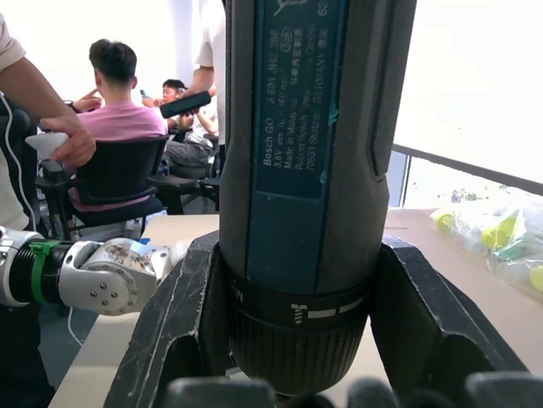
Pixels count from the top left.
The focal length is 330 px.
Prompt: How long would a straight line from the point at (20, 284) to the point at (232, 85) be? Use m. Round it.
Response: Straight line: 0.34m.

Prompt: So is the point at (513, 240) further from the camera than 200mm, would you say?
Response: Yes.

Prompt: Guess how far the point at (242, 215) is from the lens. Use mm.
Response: Roughly 68mm from the viewpoint.

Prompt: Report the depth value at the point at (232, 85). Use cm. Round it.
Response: 6cm or so.

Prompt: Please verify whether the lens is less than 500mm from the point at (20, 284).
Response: Yes.

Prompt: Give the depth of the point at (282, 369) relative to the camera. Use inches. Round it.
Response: I'd estimate 3in.

